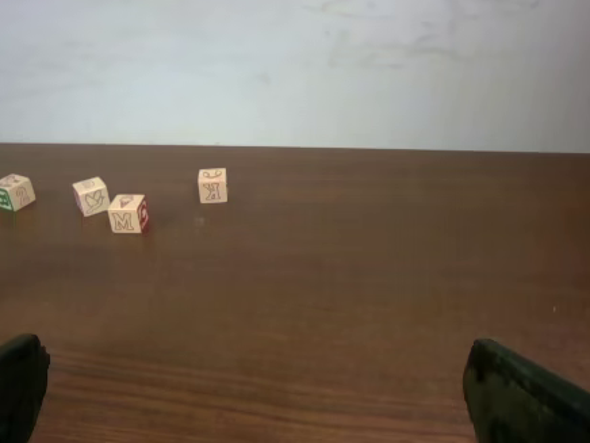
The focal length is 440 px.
To line the gripper up with the pale block near [89, 190], it needs to move 179 mm left.
Measured along the approach axis, the fingertips are short of the pale block near [89, 190] by 362 mm.
